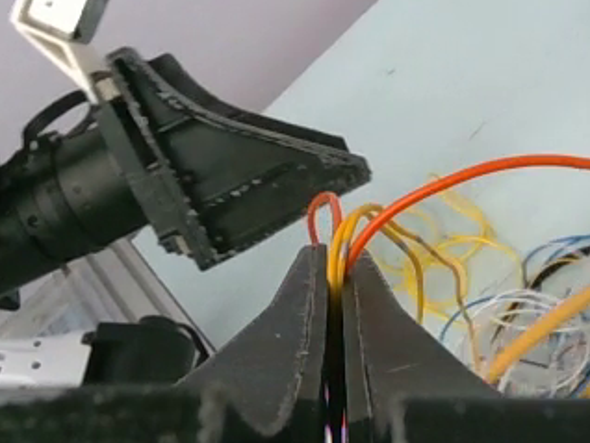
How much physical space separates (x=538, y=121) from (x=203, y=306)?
1.181ft

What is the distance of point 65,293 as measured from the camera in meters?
0.814

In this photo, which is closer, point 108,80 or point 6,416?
point 6,416

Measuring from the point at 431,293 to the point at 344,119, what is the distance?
241mm

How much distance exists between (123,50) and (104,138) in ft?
0.121

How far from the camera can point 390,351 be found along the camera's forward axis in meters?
0.090

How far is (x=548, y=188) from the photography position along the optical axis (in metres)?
0.595

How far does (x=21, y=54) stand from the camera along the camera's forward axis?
701 mm

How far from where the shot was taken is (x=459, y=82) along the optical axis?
70.9cm

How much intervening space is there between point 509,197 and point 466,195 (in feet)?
0.127

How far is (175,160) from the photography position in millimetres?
312

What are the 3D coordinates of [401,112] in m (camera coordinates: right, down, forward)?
(0.108, -0.111, 0.724)

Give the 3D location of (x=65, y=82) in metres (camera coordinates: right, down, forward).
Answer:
(-0.230, -0.141, 0.738)

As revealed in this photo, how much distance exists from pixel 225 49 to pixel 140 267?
0.261 metres

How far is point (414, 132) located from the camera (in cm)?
70.1

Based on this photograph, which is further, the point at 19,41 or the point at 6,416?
the point at 19,41

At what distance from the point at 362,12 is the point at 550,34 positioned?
27.9 cm

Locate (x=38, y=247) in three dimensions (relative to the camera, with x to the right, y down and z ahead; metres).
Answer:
(-0.117, 0.011, 0.340)

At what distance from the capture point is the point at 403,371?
0.084 m

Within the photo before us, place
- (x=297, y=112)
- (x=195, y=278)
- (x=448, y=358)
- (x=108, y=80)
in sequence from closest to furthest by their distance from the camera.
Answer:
(x=448, y=358) < (x=108, y=80) < (x=195, y=278) < (x=297, y=112)

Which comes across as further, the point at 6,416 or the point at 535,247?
the point at 535,247

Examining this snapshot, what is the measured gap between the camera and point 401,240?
0.636 meters

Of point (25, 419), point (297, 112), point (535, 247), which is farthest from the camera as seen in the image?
point (297, 112)
